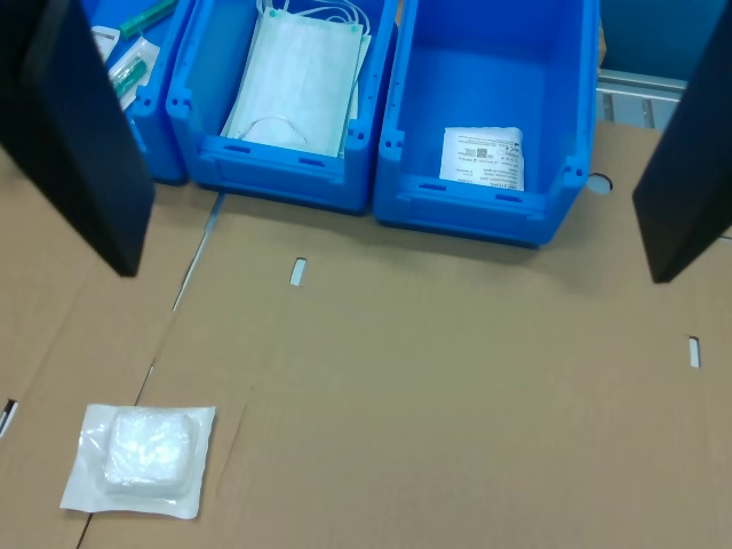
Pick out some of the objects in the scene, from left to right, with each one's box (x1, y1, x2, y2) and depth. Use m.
1. white gauze package: [61, 405, 215, 519]; 0.445 m
2. blue plastic bin: [83, 0, 196, 184]; 0.521 m
3. white paper packet: [92, 25, 120, 63]; 0.688 m
4. blue plastic bin: [168, 0, 398, 214]; 0.569 m
5. white face mask: [228, 9, 363, 157]; 0.637 m
6. blue plastic bin: [374, 0, 599, 247]; 0.683 m
7. white gauze package: [439, 128, 524, 191]; 0.602 m

